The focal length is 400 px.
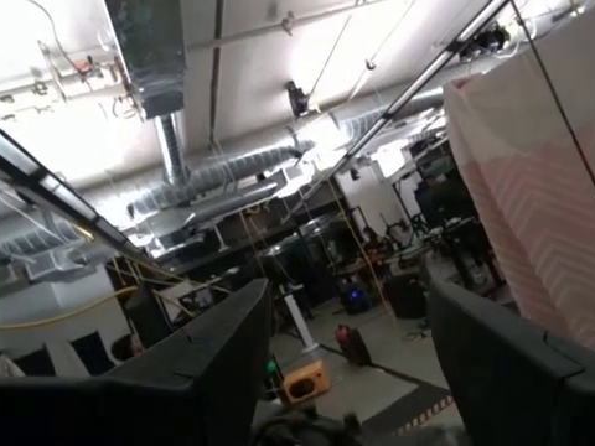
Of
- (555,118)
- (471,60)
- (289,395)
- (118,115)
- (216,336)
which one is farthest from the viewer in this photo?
(471,60)

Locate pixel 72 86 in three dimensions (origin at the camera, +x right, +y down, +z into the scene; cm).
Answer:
(-143.8, -87.7, 263.2)

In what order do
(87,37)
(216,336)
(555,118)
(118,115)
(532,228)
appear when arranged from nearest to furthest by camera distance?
(216,336), (555,118), (532,228), (87,37), (118,115)

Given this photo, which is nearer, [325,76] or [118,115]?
[118,115]

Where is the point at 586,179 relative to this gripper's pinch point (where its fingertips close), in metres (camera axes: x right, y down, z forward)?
(1.007, -0.175, 1.260)

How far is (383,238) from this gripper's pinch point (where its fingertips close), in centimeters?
586.4

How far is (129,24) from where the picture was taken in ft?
6.709

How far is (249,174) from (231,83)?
165.4cm

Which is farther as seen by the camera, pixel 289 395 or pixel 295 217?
pixel 295 217

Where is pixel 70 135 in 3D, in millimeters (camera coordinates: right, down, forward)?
(-1812, -698, 3282)

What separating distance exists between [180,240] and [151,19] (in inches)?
164.62

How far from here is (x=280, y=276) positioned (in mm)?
5941

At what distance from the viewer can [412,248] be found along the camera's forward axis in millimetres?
5319

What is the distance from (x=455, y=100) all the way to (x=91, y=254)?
195.74 inches

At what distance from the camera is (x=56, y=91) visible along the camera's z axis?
2.615 metres

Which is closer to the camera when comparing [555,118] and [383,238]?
[555,118]

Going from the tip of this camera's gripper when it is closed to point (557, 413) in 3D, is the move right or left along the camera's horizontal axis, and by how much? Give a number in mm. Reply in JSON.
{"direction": "right", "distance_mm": 23}

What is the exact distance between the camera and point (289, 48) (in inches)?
141.06

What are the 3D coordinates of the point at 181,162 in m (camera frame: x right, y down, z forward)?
(-1.216, -0.634, 4.306)

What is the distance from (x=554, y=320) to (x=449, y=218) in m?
3.377

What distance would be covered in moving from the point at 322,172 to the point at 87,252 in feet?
10.942

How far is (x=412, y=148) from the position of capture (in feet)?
19.609

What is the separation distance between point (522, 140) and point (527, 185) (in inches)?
6.83

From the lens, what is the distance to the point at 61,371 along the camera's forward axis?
17.248 feet

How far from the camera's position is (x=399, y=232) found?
19.032 feet

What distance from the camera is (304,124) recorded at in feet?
16.653

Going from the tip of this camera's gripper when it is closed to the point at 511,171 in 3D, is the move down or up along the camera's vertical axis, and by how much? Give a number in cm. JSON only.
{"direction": "up", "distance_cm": 22.4}
